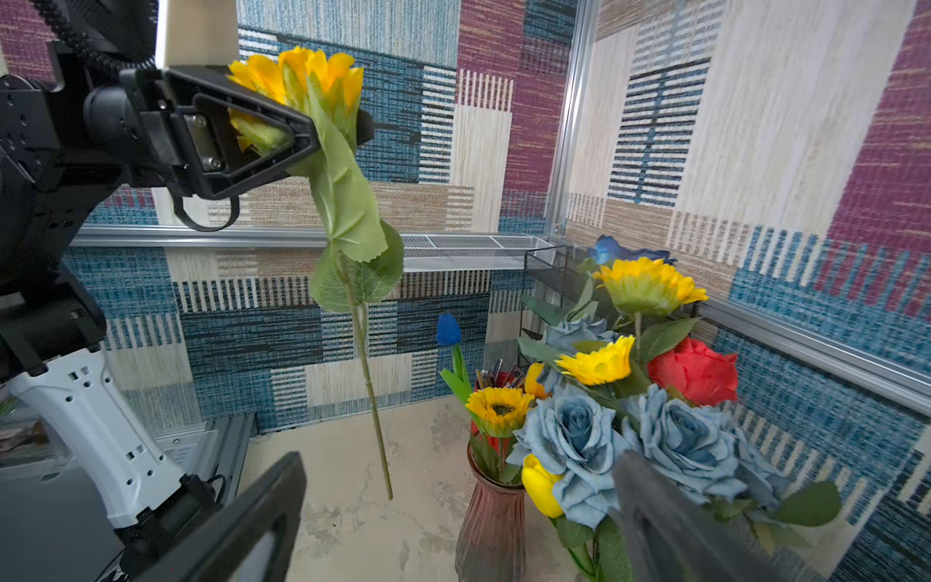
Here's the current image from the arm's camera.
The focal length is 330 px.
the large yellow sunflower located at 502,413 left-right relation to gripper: right
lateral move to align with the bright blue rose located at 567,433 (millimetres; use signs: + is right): 84
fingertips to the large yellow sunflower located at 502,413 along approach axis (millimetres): 256
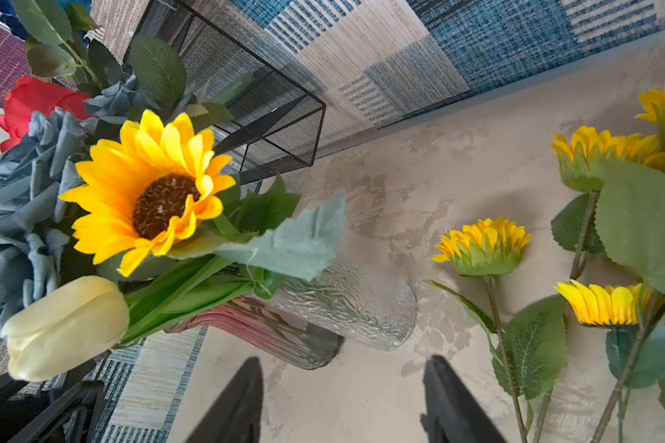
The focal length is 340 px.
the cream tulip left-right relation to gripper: left
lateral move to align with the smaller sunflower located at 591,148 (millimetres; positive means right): 203
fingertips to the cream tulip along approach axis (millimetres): 35
